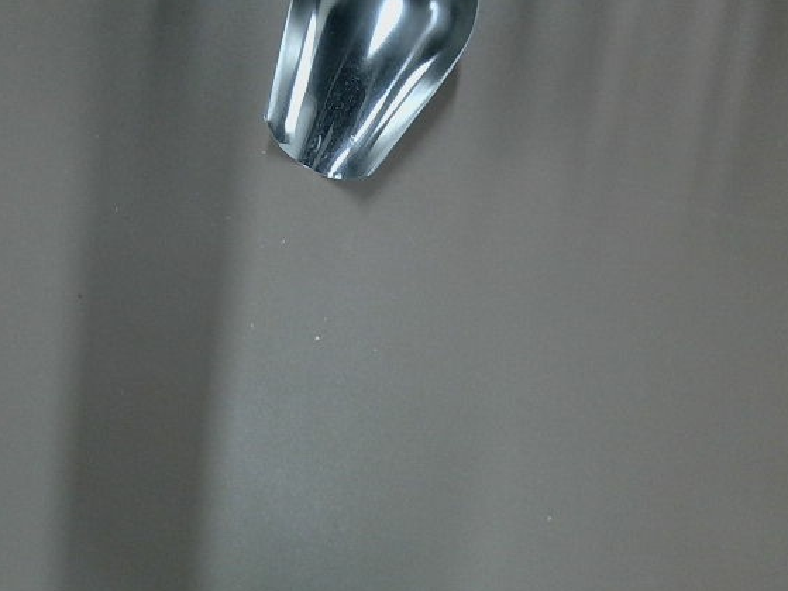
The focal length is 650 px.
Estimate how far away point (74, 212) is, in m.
0.389
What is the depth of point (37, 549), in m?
0.414
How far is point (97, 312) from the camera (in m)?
0.397
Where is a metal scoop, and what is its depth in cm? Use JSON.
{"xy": [381, 17], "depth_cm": 34.9}
